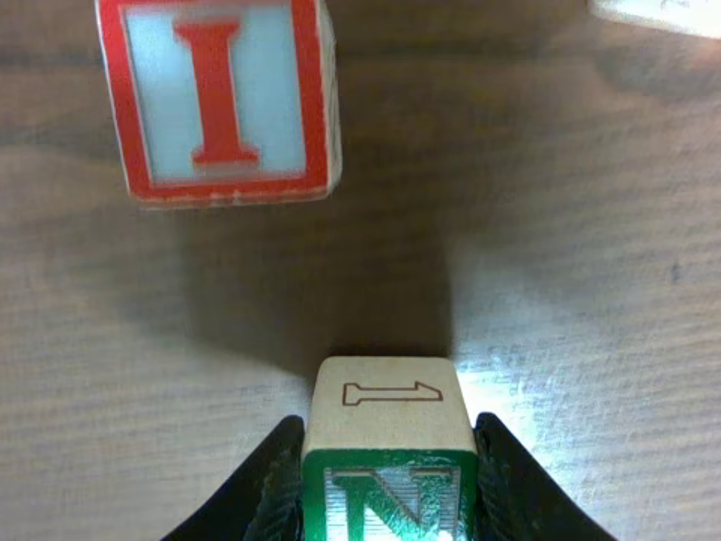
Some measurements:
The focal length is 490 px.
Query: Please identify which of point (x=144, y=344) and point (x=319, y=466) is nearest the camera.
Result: Point (x=319, y=466)
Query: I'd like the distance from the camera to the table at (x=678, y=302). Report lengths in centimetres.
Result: 10.6 cm
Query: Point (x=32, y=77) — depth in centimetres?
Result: 9.6 cm
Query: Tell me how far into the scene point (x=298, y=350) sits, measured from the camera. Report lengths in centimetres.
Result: 11.1 cm
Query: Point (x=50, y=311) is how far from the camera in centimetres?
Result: 10.9 cm
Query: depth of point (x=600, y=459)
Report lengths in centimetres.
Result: 11.7 cm
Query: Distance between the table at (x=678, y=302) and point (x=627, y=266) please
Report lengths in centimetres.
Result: 1.5 cm
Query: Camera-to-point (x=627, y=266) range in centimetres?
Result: 10.4 cm
